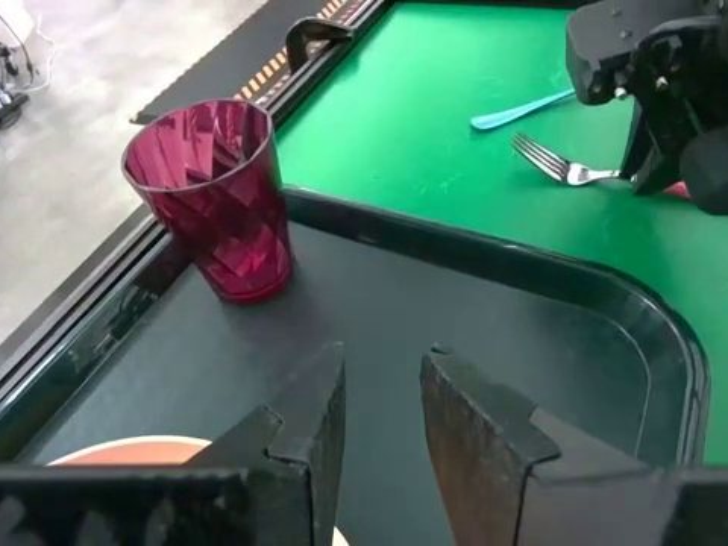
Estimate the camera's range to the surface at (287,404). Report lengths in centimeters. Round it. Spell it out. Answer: seven centimetres
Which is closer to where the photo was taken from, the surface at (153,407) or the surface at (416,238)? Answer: the surface at (153,407)
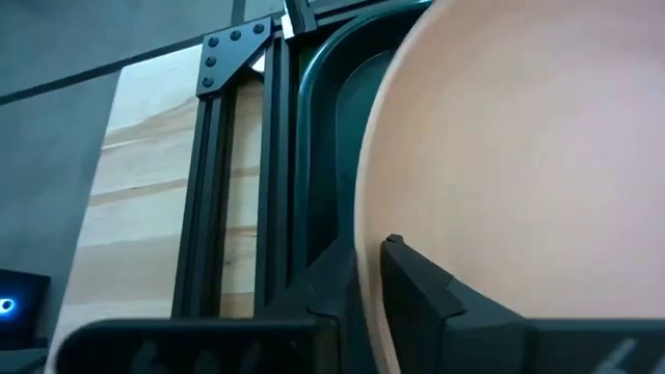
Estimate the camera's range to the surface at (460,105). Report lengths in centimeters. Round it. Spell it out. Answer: fourteen centimetres
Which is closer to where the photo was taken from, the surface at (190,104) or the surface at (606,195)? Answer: the surface at (606,195)
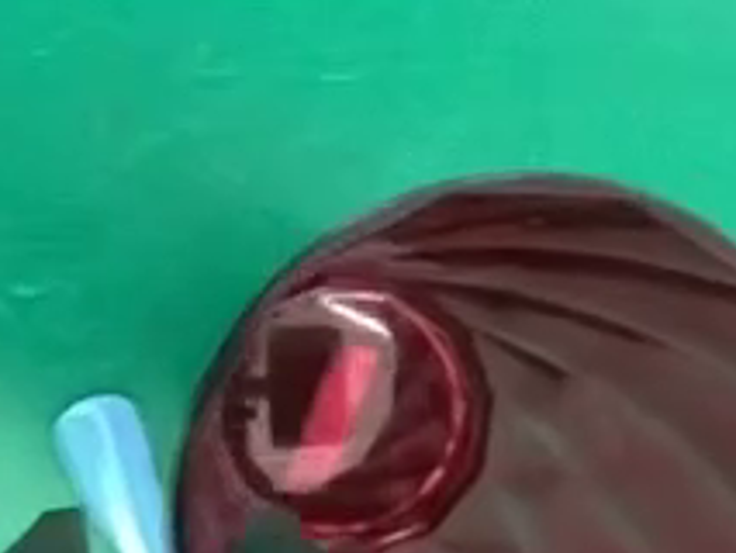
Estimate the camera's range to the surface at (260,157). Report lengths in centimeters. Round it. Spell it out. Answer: twenty-five centimetres
